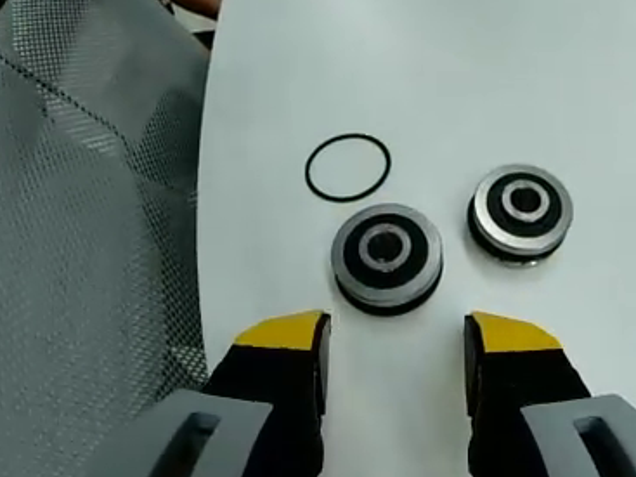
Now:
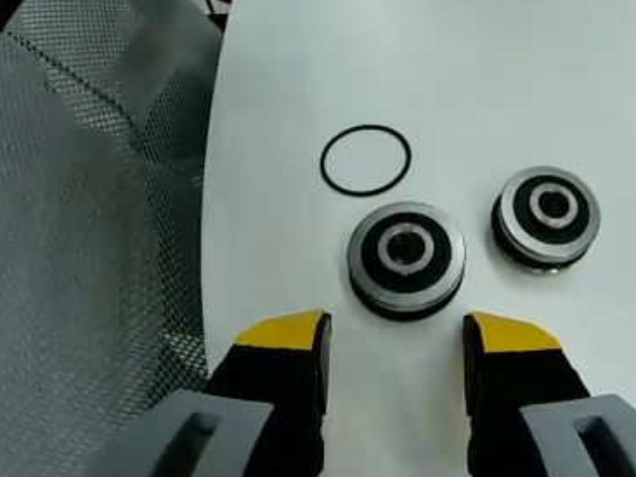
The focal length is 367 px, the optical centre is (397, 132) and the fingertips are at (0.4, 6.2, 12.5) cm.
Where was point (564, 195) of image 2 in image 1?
[535, 190]
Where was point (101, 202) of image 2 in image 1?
[101, 219]
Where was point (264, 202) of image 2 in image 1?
[254, 211]
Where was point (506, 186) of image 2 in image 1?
[480, 184]
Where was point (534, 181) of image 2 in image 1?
[507, 178]
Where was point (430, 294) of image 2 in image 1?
[409, 289]
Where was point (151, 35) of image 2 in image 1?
[141, 56]
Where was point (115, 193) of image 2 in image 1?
[114, 210]
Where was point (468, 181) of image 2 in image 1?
[445, 182]
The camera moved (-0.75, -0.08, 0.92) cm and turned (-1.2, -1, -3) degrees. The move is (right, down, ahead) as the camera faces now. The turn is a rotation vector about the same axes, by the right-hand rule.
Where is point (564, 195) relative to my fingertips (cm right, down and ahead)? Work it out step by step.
Match in image 1: (535, 190)
Lens distortion: too large to triangulate
Depth ≈ 13.1 cm
Right of the camera ≈ 6.5 cm
Down from the camera ≈ 2.4 cm
From the fingertips = (right, down, depth) − fingertips = (6.5, 2.4, 13.1) − (0.4, 6.2, 12.5) = (6.1, -3.8, 0.6) cm
If I closed now, would that point be between the fingertips? no
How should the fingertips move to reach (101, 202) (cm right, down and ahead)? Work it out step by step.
Match in image 1: (101, 219)
Lens distortion: too large to triangulate
Depth ≈ 13.4 cm
Right of the camera ≈ -14.5 cm
Down from the camera ≈ 3.4 cm
From the fingertips = (right, down, depth) − fingertips = (-14.5, 3.4, 13.4) − (0.4, 6.2, 12.5) = (-14.9, -2.8, 0.9) cm
If I closed now, would that point be between the fingertips? no
